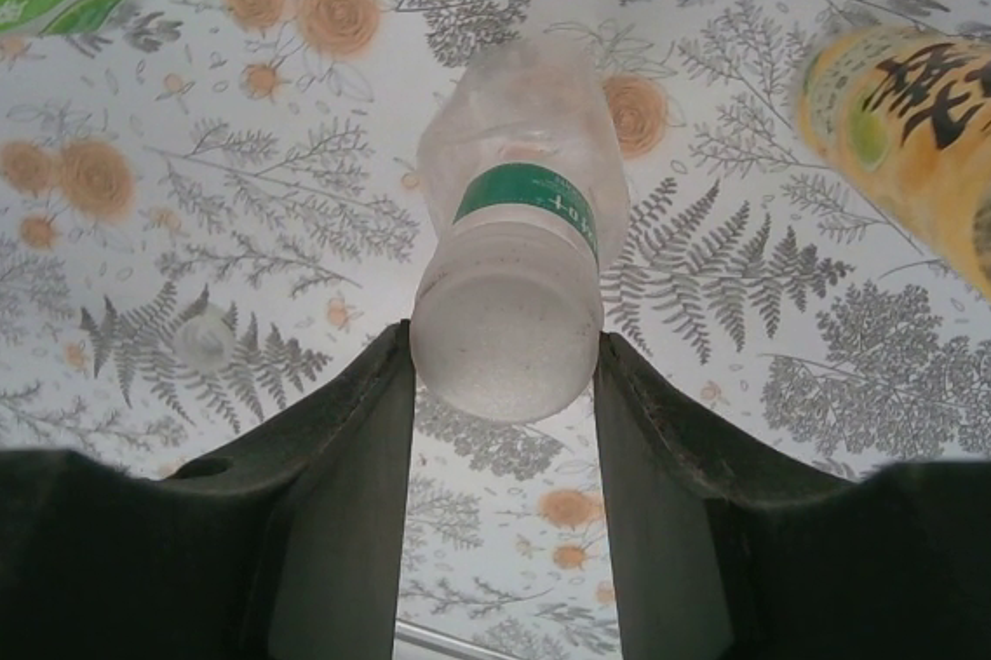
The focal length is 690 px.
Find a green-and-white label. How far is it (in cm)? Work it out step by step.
Position in the image: (530, 185)
Edge pixels: (469, 185), (592, 217)
Size in the image = sqrt((592 - 469)**2 + (217 - 185)**2) = 127 px
Real size ~ 3.3 cm
Depth = focal length * real size / size in the image = 690 * 3.3 / 127 = 17.9 cm
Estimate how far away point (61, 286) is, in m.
0.408
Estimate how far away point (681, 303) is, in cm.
36.1
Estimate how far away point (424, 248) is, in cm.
36.9
